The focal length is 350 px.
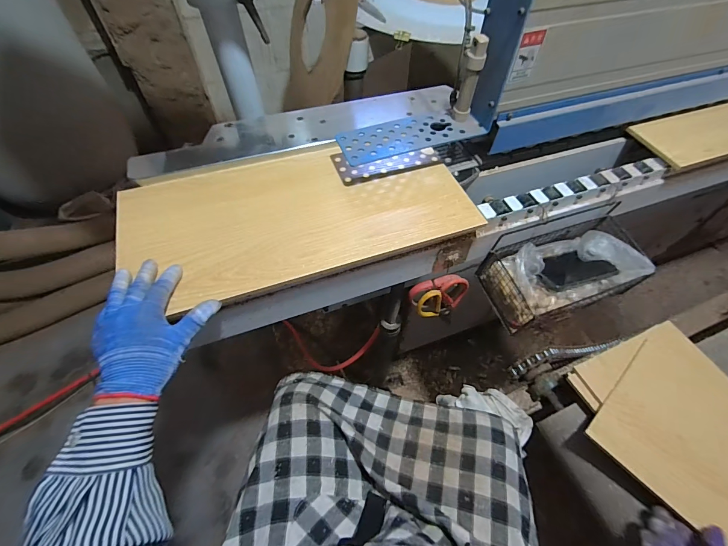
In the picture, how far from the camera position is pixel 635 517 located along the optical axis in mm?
505

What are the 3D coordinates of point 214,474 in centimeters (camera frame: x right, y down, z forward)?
(-48.3, 65.4, 114.0)

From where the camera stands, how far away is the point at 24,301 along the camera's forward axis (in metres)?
1.362

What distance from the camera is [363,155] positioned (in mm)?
511

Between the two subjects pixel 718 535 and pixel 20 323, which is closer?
pixel 718 535

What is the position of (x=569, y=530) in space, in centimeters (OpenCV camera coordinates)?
(64.7, 81.0, 107.7)

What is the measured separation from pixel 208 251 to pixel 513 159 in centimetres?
52.4

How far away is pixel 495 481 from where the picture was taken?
0.518m

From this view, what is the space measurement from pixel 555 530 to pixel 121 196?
4.831 ft

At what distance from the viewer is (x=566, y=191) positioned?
22.26 inches

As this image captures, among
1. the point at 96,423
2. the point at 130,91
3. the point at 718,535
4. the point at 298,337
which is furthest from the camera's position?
the point at 130,91

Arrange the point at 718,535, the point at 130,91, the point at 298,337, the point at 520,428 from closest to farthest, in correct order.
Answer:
the point at 718,535 → the point at 520,428 → the point at 298,337 → the point at 130,91

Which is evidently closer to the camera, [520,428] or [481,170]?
[481,170]

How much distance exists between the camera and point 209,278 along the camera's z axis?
447 millimetres

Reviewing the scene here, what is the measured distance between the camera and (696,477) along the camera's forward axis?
49.8 cm

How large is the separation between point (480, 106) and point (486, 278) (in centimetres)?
28.9

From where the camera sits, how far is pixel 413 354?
139.7cm

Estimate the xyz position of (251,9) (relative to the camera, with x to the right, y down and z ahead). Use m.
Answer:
(-0.175, -0.410, 0.548)

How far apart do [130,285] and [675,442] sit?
0.793 meters

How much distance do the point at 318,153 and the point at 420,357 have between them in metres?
1.013

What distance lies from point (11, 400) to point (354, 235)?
4.848 feet

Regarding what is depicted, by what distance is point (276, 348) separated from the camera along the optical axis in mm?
1415

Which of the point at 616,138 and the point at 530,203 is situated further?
the point at 616,138
